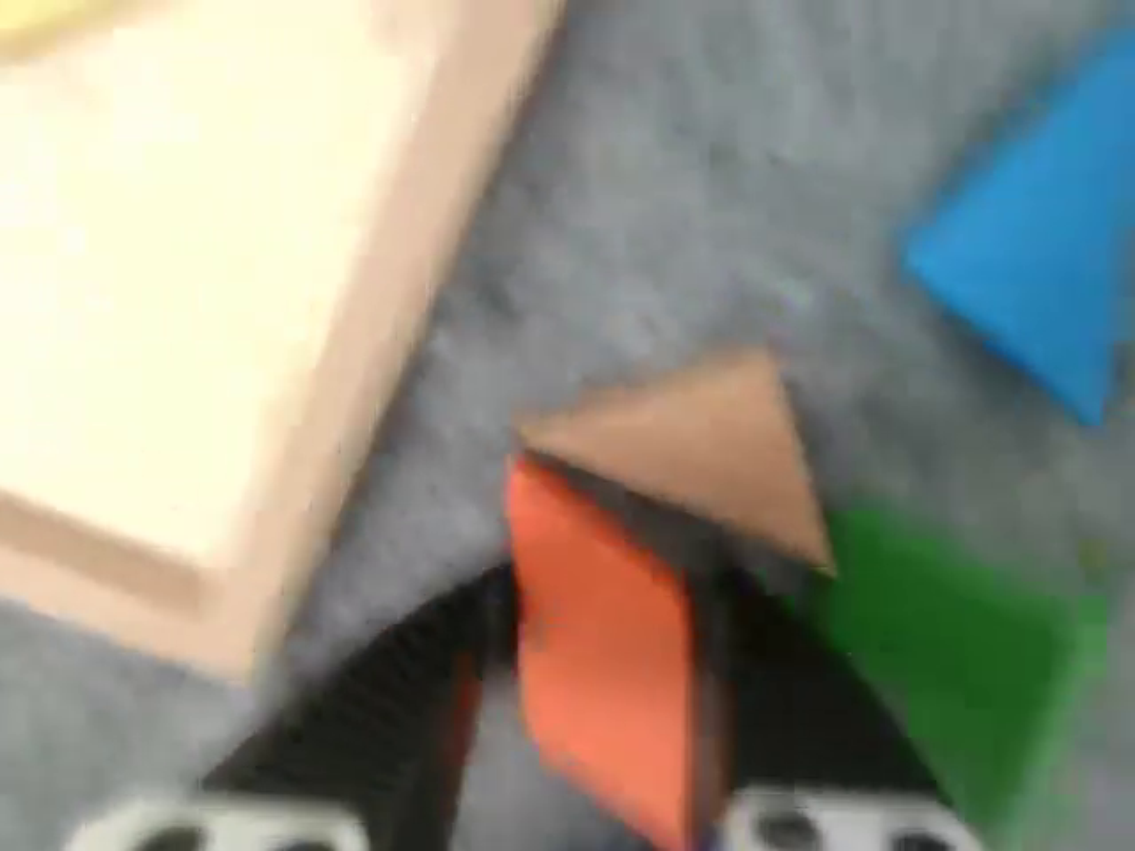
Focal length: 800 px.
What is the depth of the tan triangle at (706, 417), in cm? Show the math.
Real span ≈ 2.1 cm
Edges: (672, 503), (732, 355)
Apparent span = √((732 - 672)² + (503 - 355)²) = 160 px
Depth = focal length · real span / apparent span = 800 · 2.1 / 160 = 10.5 cm
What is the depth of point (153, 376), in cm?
10.6
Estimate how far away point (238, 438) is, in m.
0.11
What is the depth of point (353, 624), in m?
0.13
